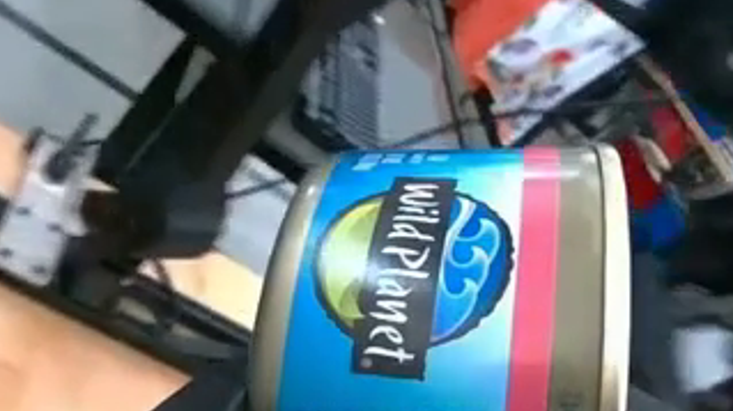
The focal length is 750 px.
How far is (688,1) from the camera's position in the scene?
35.0 cm

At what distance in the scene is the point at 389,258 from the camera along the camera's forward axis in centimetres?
9.4

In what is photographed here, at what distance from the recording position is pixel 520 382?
0.08m

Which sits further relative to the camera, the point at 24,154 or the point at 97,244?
the point at 24,154

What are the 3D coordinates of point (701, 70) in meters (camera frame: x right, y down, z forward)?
(0.145, -0.058, 0.335)

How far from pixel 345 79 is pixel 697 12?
2.678ft

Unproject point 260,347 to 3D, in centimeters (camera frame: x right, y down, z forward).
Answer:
(-1.4, 1.8, 9.4)

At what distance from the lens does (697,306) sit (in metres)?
0.26

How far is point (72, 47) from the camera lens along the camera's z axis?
240.3 centimetres

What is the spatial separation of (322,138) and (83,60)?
1682 mm

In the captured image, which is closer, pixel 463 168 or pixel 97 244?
pixel 463 168

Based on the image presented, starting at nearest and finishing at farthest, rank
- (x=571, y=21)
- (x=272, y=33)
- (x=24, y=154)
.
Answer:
(x=272, y=33) → (x=24, y=154) → (x=571, y=21)

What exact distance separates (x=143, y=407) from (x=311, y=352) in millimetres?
585

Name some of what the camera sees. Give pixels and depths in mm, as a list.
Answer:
- blue-labelled salmon tin (437, 380): 86 mm
- labelled side wall (391, 313): 90 mm

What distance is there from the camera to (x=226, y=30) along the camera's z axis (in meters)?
0.56

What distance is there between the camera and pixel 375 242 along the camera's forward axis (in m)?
0.10

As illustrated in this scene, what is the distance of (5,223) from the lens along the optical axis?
616 millimetres

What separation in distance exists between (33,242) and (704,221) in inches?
20.88
